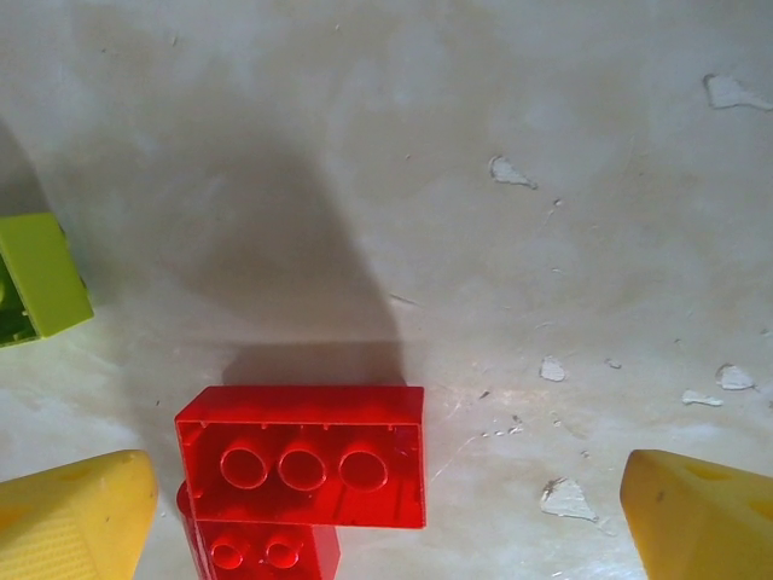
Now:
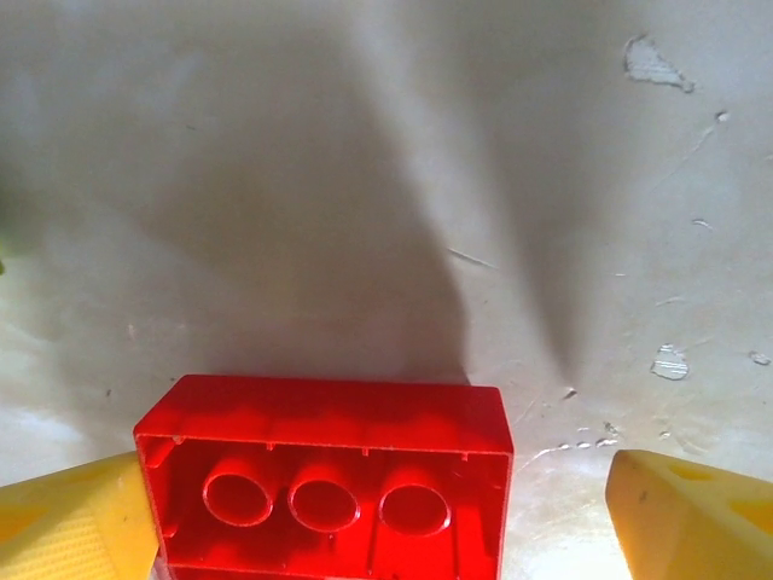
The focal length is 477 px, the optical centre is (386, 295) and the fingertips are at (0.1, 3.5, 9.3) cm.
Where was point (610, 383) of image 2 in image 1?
[512, 386]
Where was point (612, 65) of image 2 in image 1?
[484, 174]
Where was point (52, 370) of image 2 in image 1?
[119, 387]
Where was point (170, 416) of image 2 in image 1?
[200, 407]
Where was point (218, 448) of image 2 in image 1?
[231, 431]
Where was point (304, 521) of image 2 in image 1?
[289, 482]
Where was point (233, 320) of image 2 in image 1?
[245, 347]
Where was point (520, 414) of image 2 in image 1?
[451, 411]
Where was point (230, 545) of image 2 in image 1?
[239, 504]
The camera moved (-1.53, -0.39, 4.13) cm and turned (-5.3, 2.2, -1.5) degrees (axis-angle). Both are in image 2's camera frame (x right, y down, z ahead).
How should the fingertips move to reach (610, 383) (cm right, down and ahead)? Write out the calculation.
Same point in image 1: (512, 386)
Lens distortion: small
With the camera's turn undone = (512, 386) rotated by (5.3, -2.2, 1.5) degrees = (489, 343)
Parallax in x = 489 - 610 = -121 px
Pixels from centre = 489 - 386 = 103 px
Depth = (focal length * move right - pixels from centre * move ahead) / parallax = (477 * (-1.53) - 103 * 4.13) / (-121) = (-729.81 - 425.39) / (-121) = -1155.2 / (-121) = 9.5 cm
Right of the camera = (x - centre x) * depth / focal length = (610 - 386) * 9.5 / 477 = 4.5 cm
Down from the camera = (y - centre y) * depth / focal length = (383 - 295) * 9.5 / 477 = 1.8 cm
Offset = (right, down, depth) - fingertips = (4.5, 1.8, 9.5) - (0.1, 3.5, 9.3) = (4.4, -1.7, 0.2) cm
Is that point where the fingertips would close? maybe
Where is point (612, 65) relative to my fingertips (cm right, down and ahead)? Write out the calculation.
Same point in image 1: (484, 174)
Lens distortion: small
With the camera's turn undone = (484, 174) rotated by (5.3, -2.2, 1.5) degrees = (471, 129)
Parallax in x = 471 - 612 = -141 px
Pixels from centre = 471 - 386 = 85 px
Depth = (focal length * move right - pixels from centre * move ahead) / parallax = (477 * (-1.53) - 85 * 4.13) / (-141) = (-729.81 - 351.05) / (-141) = -1080.86 / (-141) = 7.7 cm
Right of the camera = (x - centre x) * depth / focal length = (612 - 386) * 7.7 / 477 = 3.6 cm
Down from the camera = (y - centre y) * depth / focal length = (65 - 295) * 7.7 / 477 = -3.7 cm
Offset = (right, down, depth) - fingertips = (3.6, -3.7, 7.7) - (0.1, 3.5, 9.3) = (3.5, -7.2, -1.6) cm
Is that point where the fingertips would close? no
